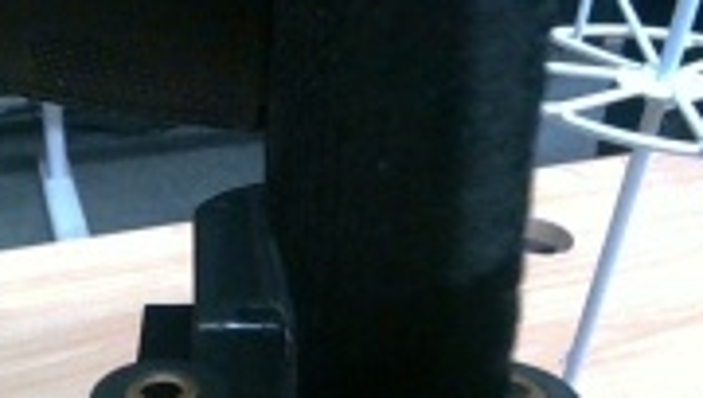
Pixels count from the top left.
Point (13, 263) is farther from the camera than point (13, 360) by eight centimetres.
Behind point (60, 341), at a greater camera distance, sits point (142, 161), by one hundred forty-three centimetres.
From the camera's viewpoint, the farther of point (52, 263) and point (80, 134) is point (80, 134).
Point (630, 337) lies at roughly fifty-one centimetres from the camera.
